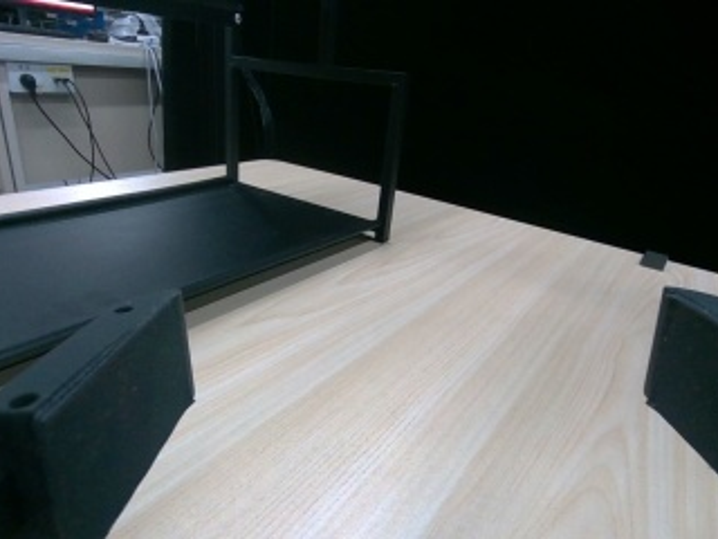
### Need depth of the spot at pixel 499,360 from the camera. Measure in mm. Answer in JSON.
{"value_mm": 267}

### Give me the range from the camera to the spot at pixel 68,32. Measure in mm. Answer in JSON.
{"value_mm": 1745}

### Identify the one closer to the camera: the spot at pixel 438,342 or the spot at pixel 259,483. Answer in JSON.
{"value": "spot at pixel 259,483"}

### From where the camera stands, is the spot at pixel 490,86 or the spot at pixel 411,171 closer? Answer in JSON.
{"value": "spot at pixel 490,86"}

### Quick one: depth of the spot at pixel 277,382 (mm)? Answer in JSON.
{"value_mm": 237}

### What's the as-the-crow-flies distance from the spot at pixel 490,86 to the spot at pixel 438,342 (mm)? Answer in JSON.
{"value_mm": 915}

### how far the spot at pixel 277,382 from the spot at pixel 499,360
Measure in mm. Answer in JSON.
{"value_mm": 121}

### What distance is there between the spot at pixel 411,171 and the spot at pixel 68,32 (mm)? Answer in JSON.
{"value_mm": 1399}

